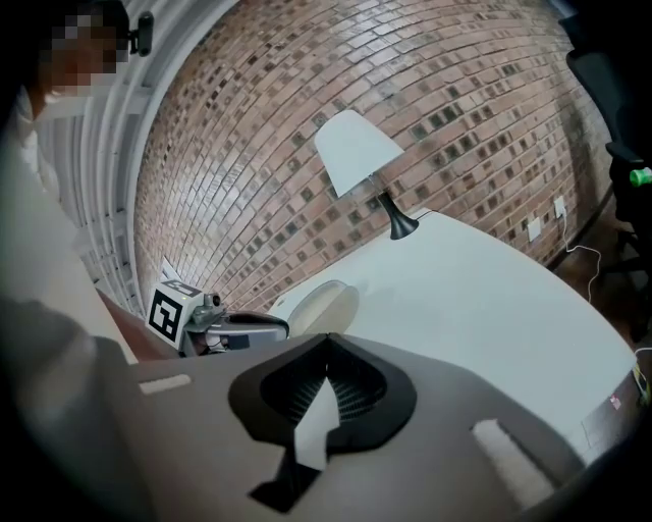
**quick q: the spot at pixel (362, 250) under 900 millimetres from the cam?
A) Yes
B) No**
A)

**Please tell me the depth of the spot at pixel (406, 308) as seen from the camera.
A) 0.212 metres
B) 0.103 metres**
A)

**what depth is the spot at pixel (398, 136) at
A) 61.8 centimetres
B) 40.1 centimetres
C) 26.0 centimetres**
B)

